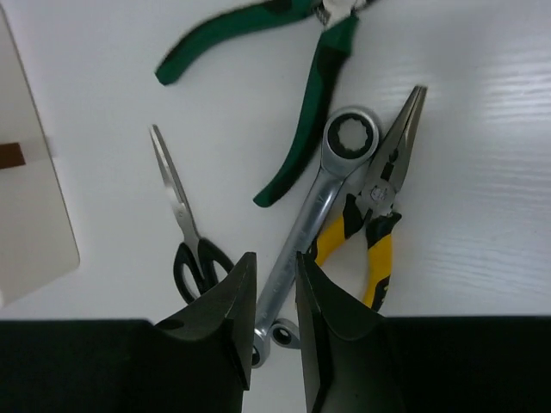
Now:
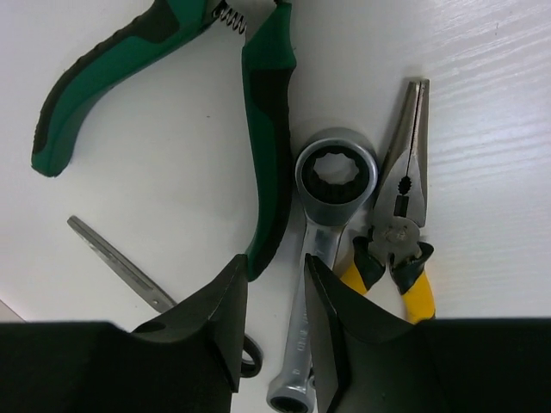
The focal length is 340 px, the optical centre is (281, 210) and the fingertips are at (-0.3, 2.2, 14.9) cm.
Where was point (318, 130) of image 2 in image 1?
[350, 104]
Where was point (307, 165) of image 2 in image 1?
[334, 124]
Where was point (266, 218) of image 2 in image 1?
[290, 160]
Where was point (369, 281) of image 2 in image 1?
[349, 231]
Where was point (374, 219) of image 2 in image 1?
[366, 177]
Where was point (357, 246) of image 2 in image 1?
[349, 198]
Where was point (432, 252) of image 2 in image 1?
[400, 218]
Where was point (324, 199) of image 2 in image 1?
[338, 152]
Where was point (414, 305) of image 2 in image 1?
[376, 263]
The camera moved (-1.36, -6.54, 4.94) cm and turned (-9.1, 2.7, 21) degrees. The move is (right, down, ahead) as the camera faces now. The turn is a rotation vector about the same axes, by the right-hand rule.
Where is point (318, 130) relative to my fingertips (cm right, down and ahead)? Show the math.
Same point in image 1: (350, 104)
Lens distortion: small
Corrected for the turn = (350, 104) rotated by (9.1, -2.7, -21) degrees = (283, 27)
Disparity in y = 27 - 130 = -103 px
Pixels from centre = 27 - 210 = -183 px
Depth = (focal length × move down - pixels from centre × move ahead) / disparity = (340 × (-6.54) - (-183) × 4.94) / (-103) = (-2223.6 - (-904.02)) / (-103) = -1319.58 / (-103) = 12.8 cm
Right of the camera = (x - centre x) × depth / focal length = (318 - 281) × 12.8 / 340 = 1.4 cm
Down from the camera = (y - centre y) × depth / focal length = (130 - 210) × 12.8 / 340 = -3.0 cm
Offset = (right, down, depth) - fingertips = (1.4, -3.0, 12.8) - (-0.3, 2.2, 14.9) = (1.7, -5.2, -2.1) cm
Is that point where the fingertips would close? no
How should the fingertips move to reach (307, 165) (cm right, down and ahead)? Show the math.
Same point in image 1: (334, 124)
Lens distortion: small
Corrected for the turn = (334, 124) rotated by (9.1, -2.7, -21) degrees = (274, 54)
Disparity in y = 54 - 165 = -111 px
Pixels from centre = 54 - 210 = -156 px
Depth = (focal length × move down - pixels from centre × move ahead) / disparity = (340 × (-6.54) - (-156) × 4.94) / (-111) = (-2223.6 - (-770.64)) / (-111) = -1452.96 / (-111) = 13.1 cm
Right of the camera = (x - centre x) × depth / focal length = (307 - 281) × 13.1 / 340 = 1.0 cm
Down from the camera = (y - centre y) × depth / focal length = (165 - 210) × 13.1 / 340 = -1.7 cm
Offset = (right, down, depth) - fingertips = (1.0, -1.7, 13.1) - (-0.3, 2.2, 14.9) = (1.3, -3.9, -1.8) cm
Is that point where the fingertips would close? no
